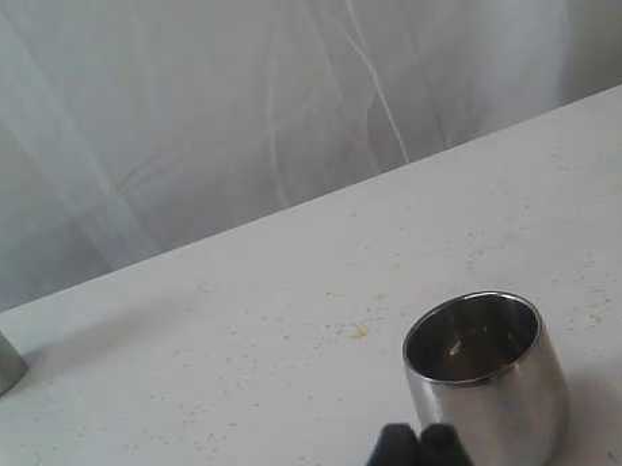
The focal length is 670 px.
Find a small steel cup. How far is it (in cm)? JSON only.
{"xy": [489, 385], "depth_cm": 28.6}
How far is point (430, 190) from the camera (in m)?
0.658
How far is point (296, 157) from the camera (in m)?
0.788
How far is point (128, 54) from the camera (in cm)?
70.2
